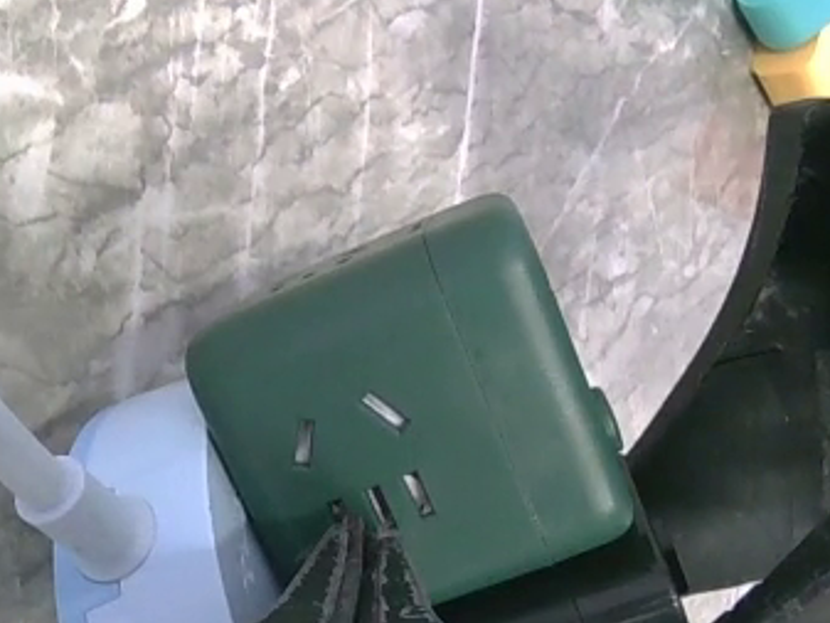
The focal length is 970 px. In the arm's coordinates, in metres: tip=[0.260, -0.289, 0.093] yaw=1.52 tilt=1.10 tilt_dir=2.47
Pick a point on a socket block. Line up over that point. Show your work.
Socket block: at (402, 382)
Going straight down, the gripper lands at: (87, 498)
Error right in the picture ≈ 0.000 m
Error up in the picture ≈ 0.026 m
Picture right, in the arm's axes = (cos(yaw), sin(yaw)) = (cos(1.52), sin(1.52)) = (0.051, 0.999)
Picture up, in the arm's axes = (-sin(yaw), cos(yaw)) = (-0.999, 0.051)
Move = error right · picture right + error up · picture up = 0.000 · (0.051, 0.999) + 0.026 · (-0.999, 0.051) = (-0.026, 0.001) m
Goal = tip + move = (0.260, -0.289) + (-0.026, 0.001) = (0.234, -0.288) m
Length of the move = √((-0.026)² + 0.001²) = 0.026 m
Lined up already (within 0.02 m)? 0.026 ≥ 0.02, so no
